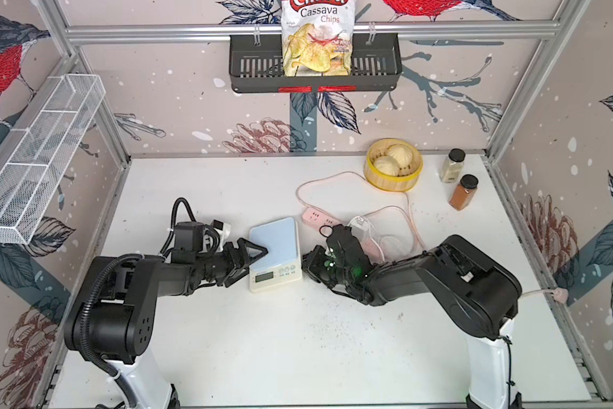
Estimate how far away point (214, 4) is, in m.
0.930
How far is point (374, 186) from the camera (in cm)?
113.7
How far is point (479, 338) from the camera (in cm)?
53.1
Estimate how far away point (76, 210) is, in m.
1.017
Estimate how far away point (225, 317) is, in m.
0.918
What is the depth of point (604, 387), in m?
0.846
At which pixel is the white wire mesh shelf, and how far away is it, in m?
(23, 187), 0.745 m
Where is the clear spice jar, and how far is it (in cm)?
(450, 173), 112.3 cm
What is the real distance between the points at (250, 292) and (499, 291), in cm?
55.3
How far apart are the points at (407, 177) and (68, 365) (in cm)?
95.6
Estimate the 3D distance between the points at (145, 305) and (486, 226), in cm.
91.9
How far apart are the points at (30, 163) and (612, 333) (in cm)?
126.5
